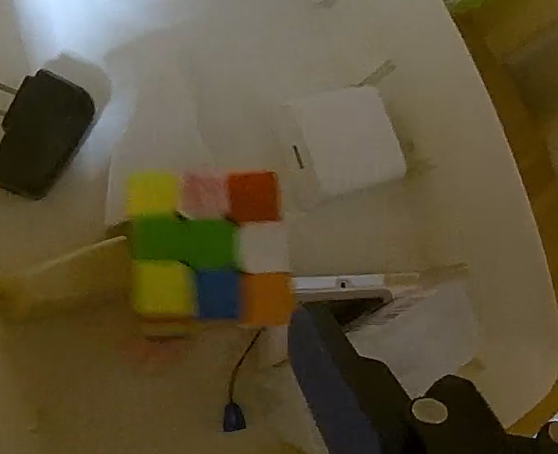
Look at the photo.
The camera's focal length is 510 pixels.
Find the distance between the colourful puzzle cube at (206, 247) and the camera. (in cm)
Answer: I'd say 17.8 cm.
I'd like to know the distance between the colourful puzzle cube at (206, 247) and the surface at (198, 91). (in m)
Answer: Roughly 0.119 m.
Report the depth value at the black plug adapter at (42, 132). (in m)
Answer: 0.208 m, roughly.
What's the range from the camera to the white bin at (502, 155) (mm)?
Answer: The white bin at (502, 155) sits about 227 mm away.
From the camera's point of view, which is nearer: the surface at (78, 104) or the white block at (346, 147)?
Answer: The surface at (78, 104), by the look of it.
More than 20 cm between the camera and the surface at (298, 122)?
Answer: yes
